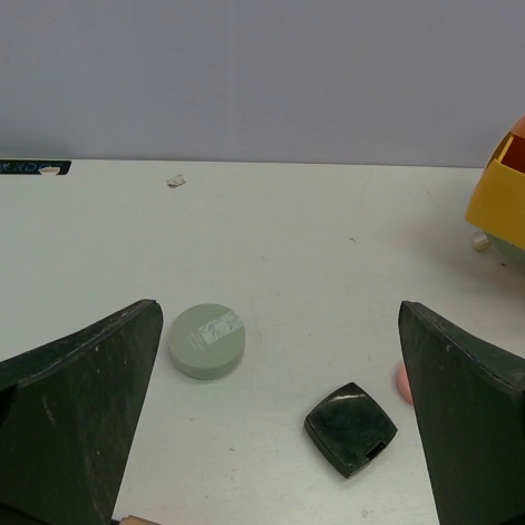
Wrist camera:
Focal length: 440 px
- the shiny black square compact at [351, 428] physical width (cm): 7
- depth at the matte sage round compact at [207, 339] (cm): 43
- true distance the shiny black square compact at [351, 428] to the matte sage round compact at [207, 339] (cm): 16
